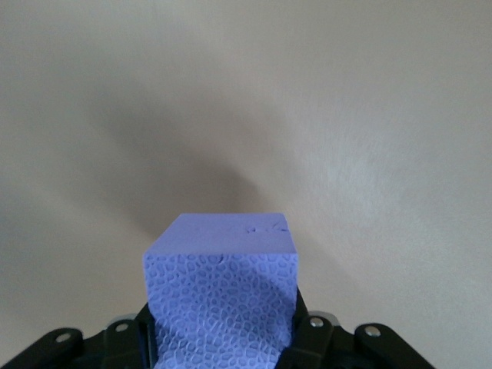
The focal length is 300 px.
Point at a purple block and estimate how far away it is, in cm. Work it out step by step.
Pixel: (221, 270)
Endpoints: (147, 291), (296, 291)
Apparent size = 296 − 147 = 149 px
Actual size ≈ 5.9 cm
Depth = focal length × actual size / apparent size = 300 × 5.9 / 149 = 11.9 cm
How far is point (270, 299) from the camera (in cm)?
11.7
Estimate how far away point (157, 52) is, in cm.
21.6
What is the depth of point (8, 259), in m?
0.252
